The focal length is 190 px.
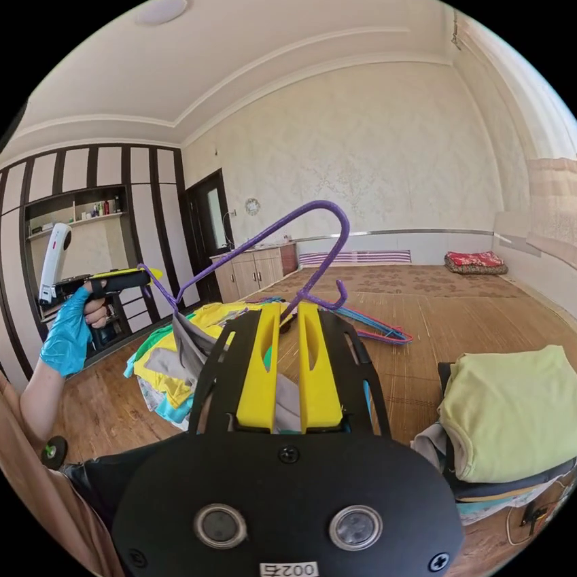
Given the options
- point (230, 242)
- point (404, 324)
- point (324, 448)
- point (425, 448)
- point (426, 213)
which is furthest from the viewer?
point (230, 242)

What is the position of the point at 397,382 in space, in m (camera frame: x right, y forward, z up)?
(0.303, 0.434, -0.254)

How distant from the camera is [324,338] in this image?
8.9cm

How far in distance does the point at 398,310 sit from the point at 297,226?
75.25 inches

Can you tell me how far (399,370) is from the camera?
0.477m

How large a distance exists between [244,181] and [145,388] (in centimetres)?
287.9

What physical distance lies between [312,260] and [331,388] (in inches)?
97.12

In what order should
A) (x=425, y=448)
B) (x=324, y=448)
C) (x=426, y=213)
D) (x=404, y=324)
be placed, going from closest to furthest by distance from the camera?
(x=324, y=448) → (x=425, y=448) → (x=404, y=324) → (x=426, y=213)

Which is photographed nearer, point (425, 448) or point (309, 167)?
point (425, 448)

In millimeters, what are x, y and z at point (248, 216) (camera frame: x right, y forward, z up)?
(-612, 2804, 1114)

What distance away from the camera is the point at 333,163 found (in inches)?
79.34

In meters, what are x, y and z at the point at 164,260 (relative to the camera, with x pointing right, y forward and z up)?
(-2.216, 3.003, 0.541)

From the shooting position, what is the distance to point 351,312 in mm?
870

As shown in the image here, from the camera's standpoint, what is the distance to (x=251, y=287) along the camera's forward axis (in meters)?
2.548

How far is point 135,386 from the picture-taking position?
4.398ft

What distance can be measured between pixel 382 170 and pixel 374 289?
4.960 ft

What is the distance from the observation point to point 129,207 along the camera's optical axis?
92.41 inches

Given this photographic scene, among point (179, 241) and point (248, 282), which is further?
point (179, 241)

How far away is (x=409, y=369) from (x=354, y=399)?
569 millimetres

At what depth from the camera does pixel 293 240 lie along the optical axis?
2.561 meters

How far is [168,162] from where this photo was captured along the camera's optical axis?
2829mm

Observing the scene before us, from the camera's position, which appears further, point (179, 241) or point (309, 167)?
point (179, 241)

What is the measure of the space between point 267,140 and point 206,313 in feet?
8.467
